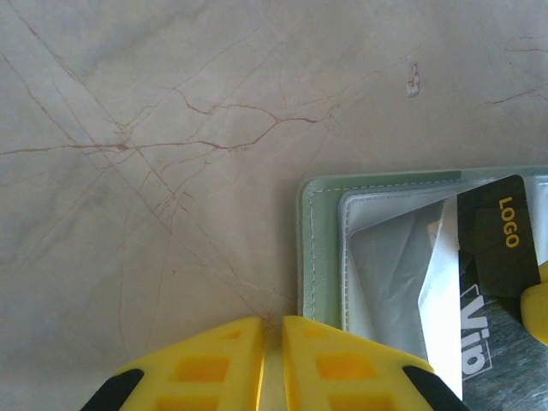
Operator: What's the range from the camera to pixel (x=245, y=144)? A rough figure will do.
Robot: 4 inches
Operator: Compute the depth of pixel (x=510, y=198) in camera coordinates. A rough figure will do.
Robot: 4 inches
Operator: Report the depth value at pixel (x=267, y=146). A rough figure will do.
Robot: 4 inches
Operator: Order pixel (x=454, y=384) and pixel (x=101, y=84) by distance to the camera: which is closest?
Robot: pixel (x=101, y=84)
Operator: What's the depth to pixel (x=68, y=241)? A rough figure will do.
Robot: 3 inches
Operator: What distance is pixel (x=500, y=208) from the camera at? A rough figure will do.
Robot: 4 inches
